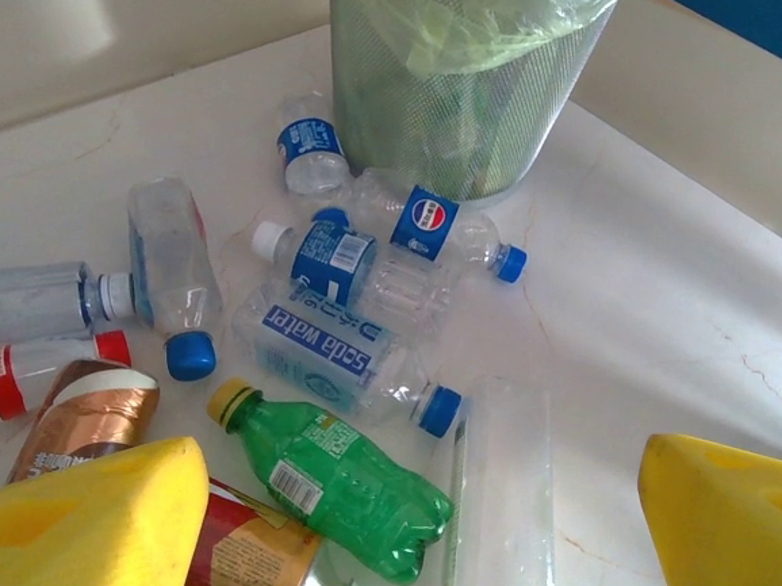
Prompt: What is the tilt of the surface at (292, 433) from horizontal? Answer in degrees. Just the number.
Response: 21

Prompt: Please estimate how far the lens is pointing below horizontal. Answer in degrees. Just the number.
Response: 55

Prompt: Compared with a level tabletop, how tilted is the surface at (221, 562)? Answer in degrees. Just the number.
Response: 13

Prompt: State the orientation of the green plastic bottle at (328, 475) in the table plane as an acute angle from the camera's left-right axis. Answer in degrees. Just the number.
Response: 33

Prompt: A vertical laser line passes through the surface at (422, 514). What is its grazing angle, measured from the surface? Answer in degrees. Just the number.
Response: 79

